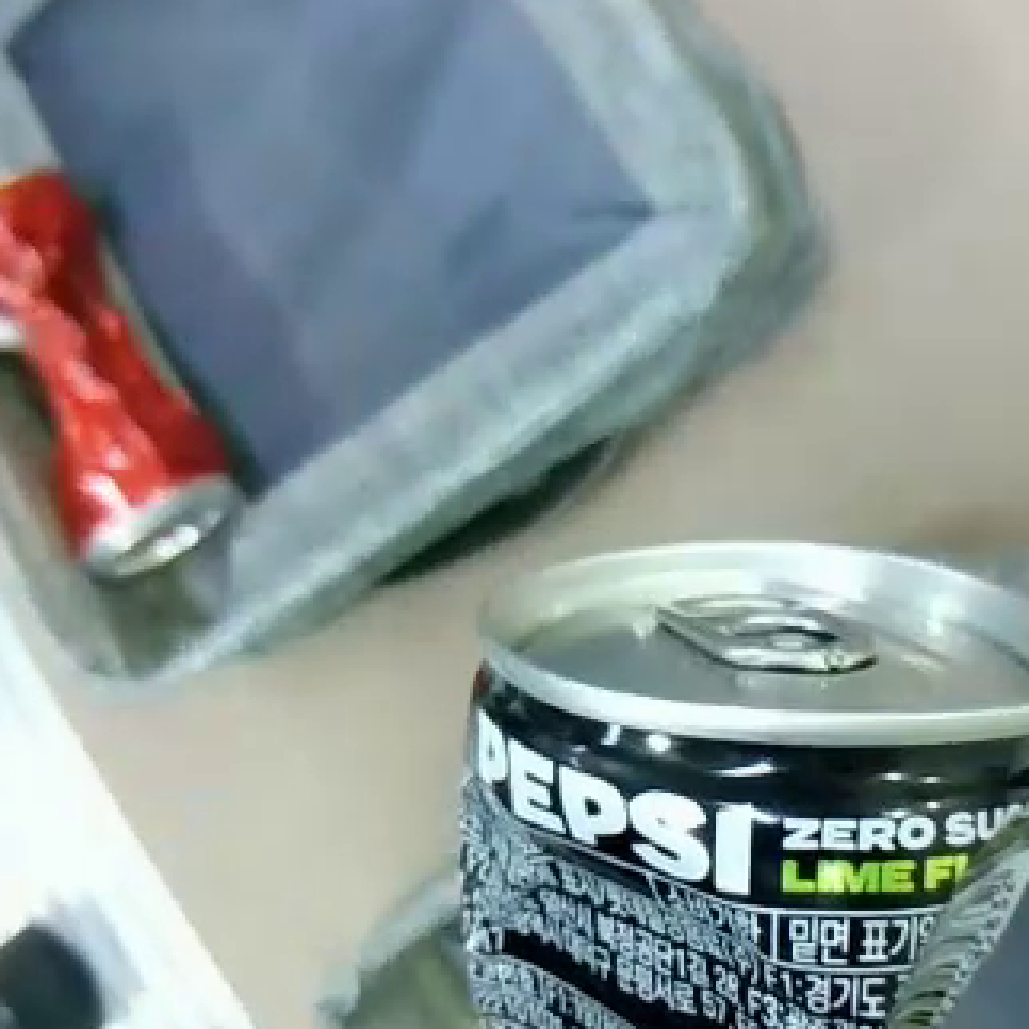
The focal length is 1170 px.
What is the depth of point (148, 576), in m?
0.328
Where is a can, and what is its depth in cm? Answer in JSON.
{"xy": [771, 768], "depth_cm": 8.2}
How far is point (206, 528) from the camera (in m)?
0.338
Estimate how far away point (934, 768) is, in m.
0.083
